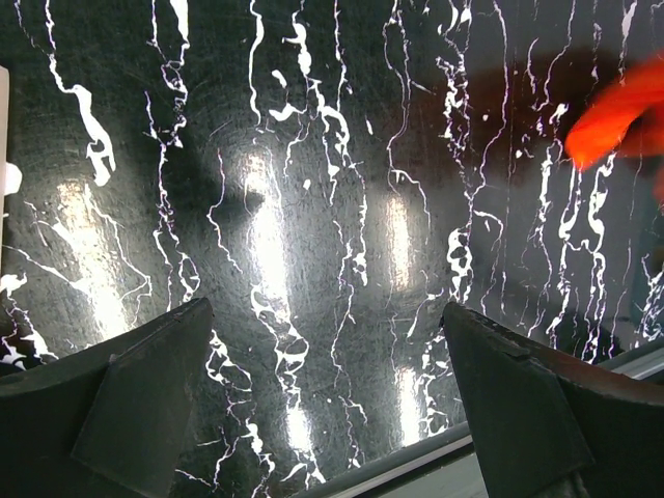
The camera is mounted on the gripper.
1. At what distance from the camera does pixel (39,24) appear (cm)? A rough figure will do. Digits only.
20
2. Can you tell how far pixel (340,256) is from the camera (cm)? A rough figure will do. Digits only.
30
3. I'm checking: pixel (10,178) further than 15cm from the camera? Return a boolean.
True
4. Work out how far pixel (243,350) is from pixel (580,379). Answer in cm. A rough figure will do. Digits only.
24
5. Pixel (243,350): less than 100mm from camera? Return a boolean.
False
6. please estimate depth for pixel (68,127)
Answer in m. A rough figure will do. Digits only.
0.21
